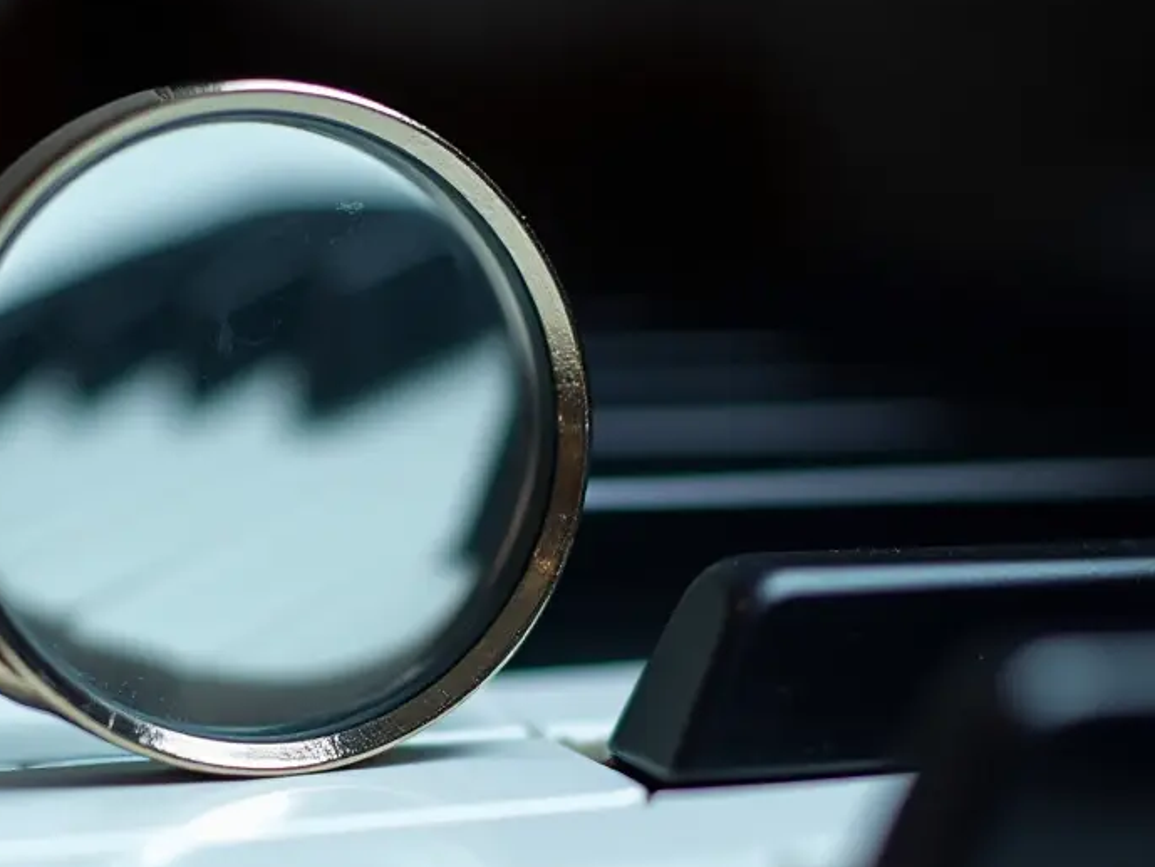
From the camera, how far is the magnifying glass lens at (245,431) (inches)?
I'd say 8.8 inches.

